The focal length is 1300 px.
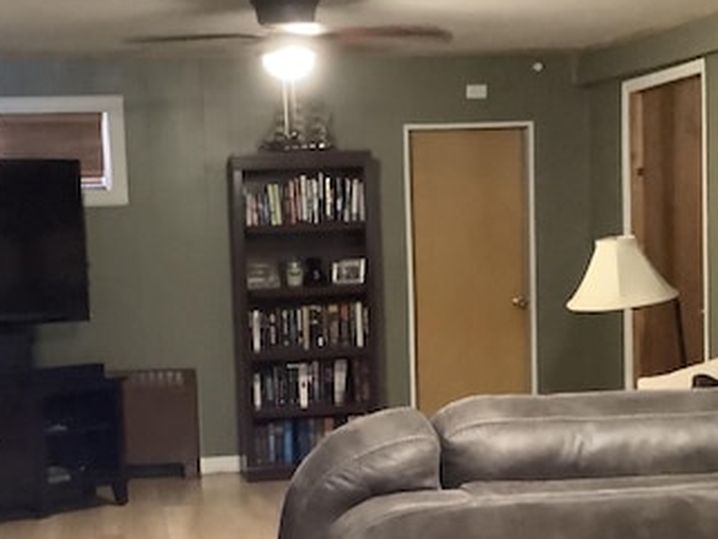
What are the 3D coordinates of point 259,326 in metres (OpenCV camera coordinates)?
(-0.55, 0.31, 7.10)

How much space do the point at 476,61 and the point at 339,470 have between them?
5.53 metres

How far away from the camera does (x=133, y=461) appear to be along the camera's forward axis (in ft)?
22.9

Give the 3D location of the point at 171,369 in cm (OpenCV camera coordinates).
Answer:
(-104, 55, 719)

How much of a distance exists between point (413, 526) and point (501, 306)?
5.54 m

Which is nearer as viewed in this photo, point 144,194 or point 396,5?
point 396,5

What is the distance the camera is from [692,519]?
2.28 meters

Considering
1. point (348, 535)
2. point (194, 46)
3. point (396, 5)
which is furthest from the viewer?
point (194, 46)

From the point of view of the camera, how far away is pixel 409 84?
7.48 m

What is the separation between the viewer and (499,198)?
7674mm

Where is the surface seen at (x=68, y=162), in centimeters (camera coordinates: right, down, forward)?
(-145, -53, 648)

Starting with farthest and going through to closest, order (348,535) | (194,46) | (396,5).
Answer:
1. (194,46)
2. (396,5)
3. (348,535)

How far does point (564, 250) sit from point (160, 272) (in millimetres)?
2348

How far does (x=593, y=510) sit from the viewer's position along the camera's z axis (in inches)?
88.8

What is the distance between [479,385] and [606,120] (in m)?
1.67

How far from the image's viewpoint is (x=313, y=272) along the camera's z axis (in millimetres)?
7232

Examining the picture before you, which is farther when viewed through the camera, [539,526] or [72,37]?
[72,37]

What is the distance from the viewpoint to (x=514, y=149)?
303 inches

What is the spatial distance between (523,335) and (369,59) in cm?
183

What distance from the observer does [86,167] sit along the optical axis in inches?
280

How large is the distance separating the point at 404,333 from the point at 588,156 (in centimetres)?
148

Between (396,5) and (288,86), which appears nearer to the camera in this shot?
(396,5)

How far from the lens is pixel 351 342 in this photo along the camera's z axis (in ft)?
23.7
